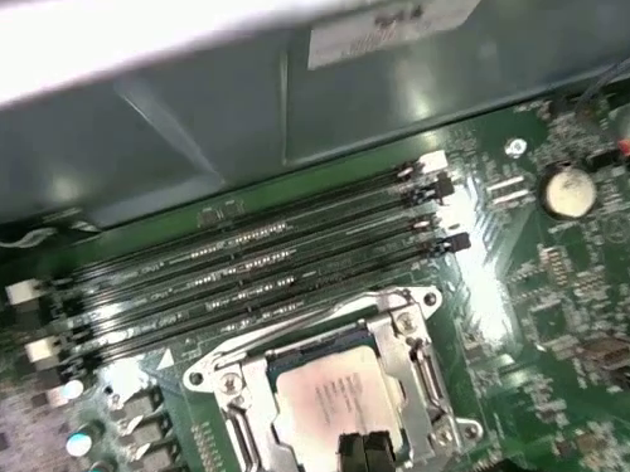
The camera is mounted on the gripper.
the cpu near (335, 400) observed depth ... 18.4 centimeters
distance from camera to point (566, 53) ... 14.8 centimeters
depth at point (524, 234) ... 20.0 centimeters
